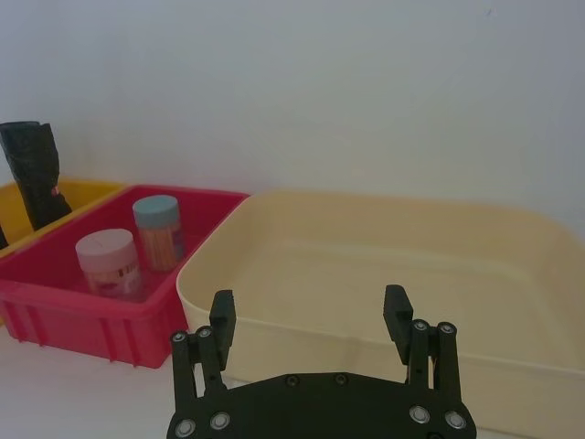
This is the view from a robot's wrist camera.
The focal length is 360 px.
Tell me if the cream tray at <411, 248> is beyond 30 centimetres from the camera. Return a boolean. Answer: true
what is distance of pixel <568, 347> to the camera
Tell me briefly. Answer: 30.8 centimetres or so.
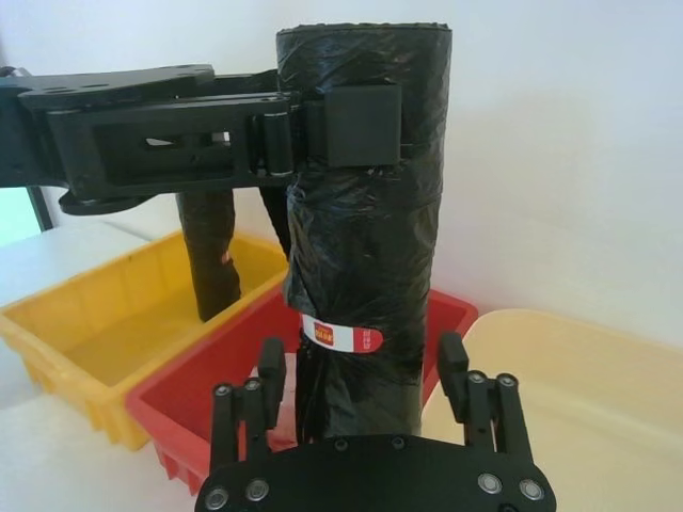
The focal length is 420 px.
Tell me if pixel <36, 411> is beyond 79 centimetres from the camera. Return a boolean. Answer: false
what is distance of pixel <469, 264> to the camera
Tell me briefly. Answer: 40.6 centimetres or so.
